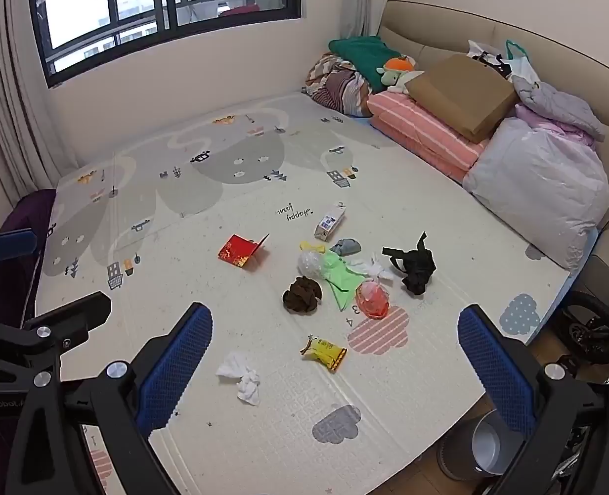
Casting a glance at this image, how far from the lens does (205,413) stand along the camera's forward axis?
54.8 centimetres

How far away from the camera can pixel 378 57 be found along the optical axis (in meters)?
1.301

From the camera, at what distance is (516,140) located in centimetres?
74.9

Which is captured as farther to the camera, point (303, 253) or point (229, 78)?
point (229, 78)

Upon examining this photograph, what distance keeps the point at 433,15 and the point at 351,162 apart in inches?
41.64

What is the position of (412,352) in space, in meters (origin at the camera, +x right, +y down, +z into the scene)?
(0.233, 0.238, 0.621)

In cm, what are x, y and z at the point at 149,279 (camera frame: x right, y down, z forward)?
(-43.9, 9.7, 77.9)

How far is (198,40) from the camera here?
126.8cm

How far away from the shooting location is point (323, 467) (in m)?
0.468

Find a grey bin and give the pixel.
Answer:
[488, 444]

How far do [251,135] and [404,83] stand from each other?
2.405 feet

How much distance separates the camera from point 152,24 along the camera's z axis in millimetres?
1148

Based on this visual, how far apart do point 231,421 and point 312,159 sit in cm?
93.4

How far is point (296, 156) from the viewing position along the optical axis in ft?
3.813

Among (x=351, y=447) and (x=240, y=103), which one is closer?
(x=351, y=447)

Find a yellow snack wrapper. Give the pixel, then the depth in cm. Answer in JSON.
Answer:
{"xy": [324, 351], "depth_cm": 61.5}

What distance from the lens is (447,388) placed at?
552mm

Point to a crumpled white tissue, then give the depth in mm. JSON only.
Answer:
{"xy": [242, 373], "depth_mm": 603}

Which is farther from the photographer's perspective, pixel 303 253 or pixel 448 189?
pixel 448 189

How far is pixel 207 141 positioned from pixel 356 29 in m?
1.117
